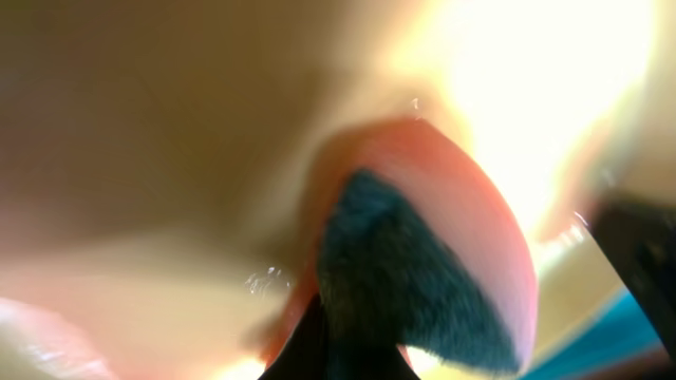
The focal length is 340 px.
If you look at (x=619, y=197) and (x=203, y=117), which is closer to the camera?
(x=203, y=117)

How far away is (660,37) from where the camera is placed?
0.279 feet

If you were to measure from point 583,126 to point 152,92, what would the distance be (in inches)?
4.07

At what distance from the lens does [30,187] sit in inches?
2.50

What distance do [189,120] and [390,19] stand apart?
4.2cm

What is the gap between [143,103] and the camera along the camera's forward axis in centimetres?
6.1

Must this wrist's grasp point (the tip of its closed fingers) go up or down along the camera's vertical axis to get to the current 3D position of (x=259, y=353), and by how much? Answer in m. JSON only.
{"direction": "down", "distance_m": 0.019}

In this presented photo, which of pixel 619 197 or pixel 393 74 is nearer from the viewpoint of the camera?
pixel 393 74

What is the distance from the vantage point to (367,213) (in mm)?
82

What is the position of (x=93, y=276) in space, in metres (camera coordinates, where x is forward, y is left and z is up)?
(0.078, 0.056, -0.020)

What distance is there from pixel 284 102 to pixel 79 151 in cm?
3.9

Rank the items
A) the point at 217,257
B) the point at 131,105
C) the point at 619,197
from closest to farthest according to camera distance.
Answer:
the point at 131,105, the point at 217,257, the point at 619,197

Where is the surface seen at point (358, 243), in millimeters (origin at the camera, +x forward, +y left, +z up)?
(82, -5, -13)

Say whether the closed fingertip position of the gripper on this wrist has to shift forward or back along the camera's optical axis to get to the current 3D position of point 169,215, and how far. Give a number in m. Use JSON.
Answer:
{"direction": "back", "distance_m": 0.019}

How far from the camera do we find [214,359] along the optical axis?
0.354 ft

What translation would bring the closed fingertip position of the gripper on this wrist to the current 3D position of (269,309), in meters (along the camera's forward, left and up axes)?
(0.006, 0.019, -0.001)

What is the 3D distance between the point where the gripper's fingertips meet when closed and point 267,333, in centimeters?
2.6

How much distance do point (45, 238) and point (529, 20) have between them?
0.360ft

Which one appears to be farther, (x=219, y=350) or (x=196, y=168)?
(x=219, y=350)

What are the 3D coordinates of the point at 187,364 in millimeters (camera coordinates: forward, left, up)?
(105, 47, -54)

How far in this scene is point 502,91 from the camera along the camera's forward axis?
3.05 inches

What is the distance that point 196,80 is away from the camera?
0.201 ft

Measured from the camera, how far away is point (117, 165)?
0.066 m

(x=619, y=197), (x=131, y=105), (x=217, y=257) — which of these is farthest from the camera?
(x=619, y=197)

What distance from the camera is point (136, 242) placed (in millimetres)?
77

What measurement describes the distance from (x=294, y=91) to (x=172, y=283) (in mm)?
58
